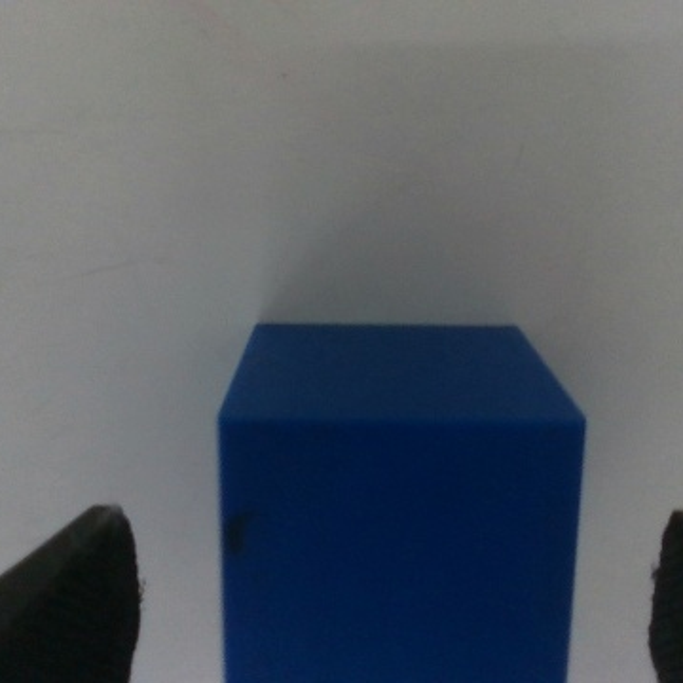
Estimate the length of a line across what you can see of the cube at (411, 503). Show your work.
Physical span ~ 5.5 cm
Edges: (221, 503), (579, 503)
Span in pixels = 579 - 221 = 358 px
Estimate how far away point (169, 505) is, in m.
0.177
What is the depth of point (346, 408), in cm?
11.9
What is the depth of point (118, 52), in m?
0.153
